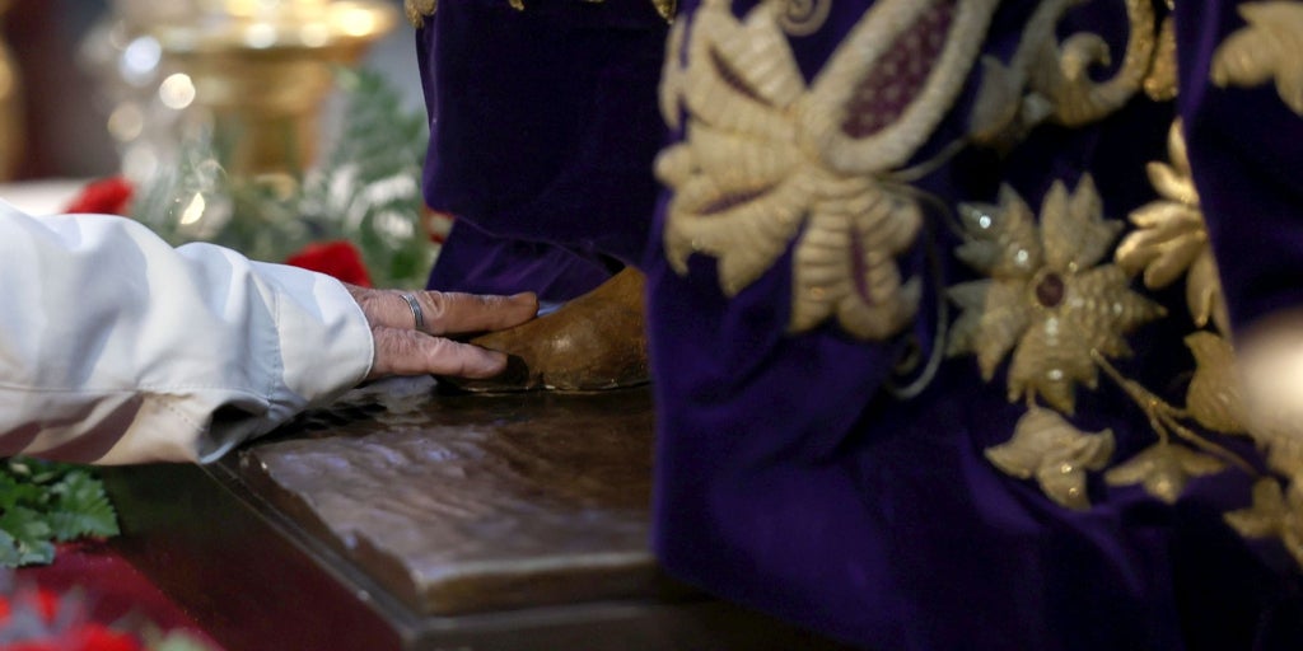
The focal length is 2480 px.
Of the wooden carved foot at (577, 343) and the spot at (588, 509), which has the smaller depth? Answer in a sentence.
Of the wooden carved foot at (577, 343) and the spot at (588, 509), the one in front from the camera's view is the spot at (588, 509).
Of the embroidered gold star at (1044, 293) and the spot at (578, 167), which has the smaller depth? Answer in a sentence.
Of the embroidered gold star at (1044, 293) and the spot at (578, 167), the one in front from the camera's view is the embroidered gold star at (1044, 293).
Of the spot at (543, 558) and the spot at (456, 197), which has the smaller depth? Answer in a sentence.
Of the spot at (543, 558) and the spot at (456, 197), the one in front from the camera's view is the spot at (543, 558).
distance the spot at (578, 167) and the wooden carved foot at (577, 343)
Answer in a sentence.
The 3D distance between the spot at (578, 167) and the wooden carved foot at (577, 343) comes to 0.4 feet.
